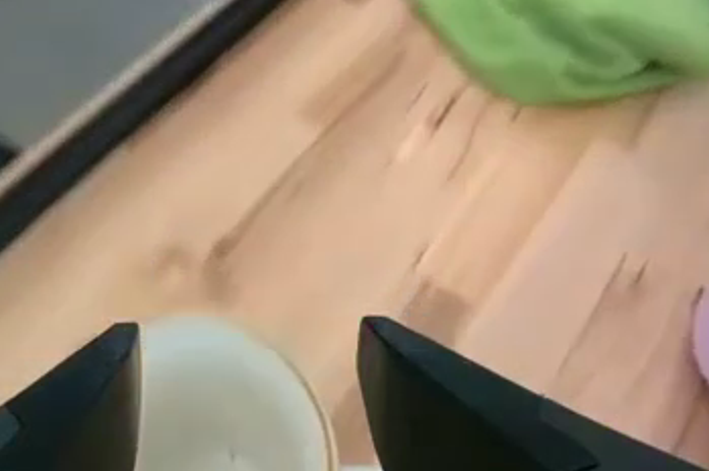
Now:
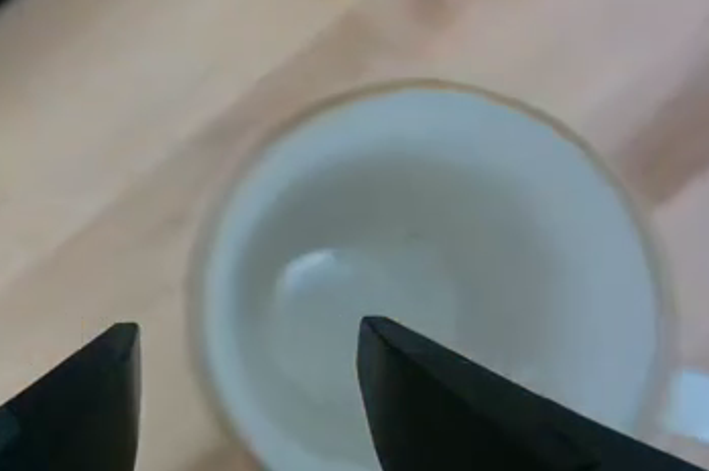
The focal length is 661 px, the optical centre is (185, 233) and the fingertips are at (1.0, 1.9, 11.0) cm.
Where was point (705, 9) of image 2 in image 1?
[406, 258]
